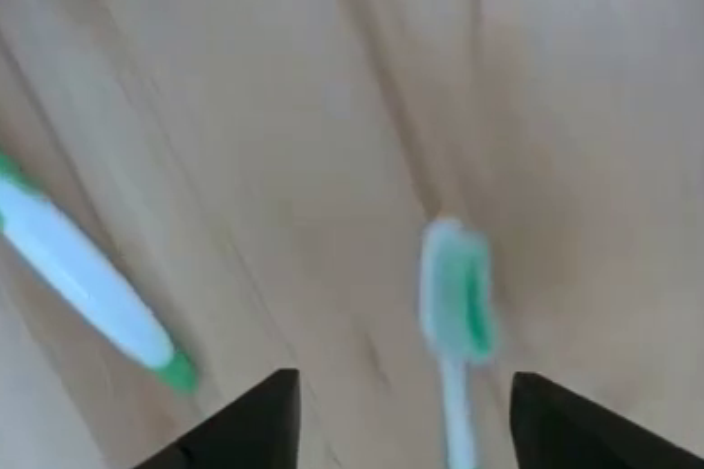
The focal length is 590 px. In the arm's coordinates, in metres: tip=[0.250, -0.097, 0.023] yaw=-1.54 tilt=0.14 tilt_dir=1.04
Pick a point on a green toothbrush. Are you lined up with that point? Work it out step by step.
Green toothbrush: at (459, 417)
Going straight down, the gripper lands at: (411, 322)
Error right in the image ≈ 0.013 m
Error up in the image ≈ -0.025 m
Image right, in the arm's axes = (cos(yaw), sin(yaw)) = (cos(-1.54), sin(-1.54)) = (0.031, -1.000)
Image up, in the arm's axes = (-sin(yaw), cos(yaw)) = (1.000, 0.031)
Move = error right × image right + error up × image up = 0.013 × (0.031, -1.000) + (-0.025) × (1.000, 0.031) = (-0.025, -0.014) m
Target = tip + move = (0.250, -0.097) + (-0.025, -0.014) = (0.225, -0.111) m
Length of the move = √((-0.025)² + (-0.014)²) = 0.029 m
Lined up (within 0.02 m)? 0.029 ≥ 0.02, so no
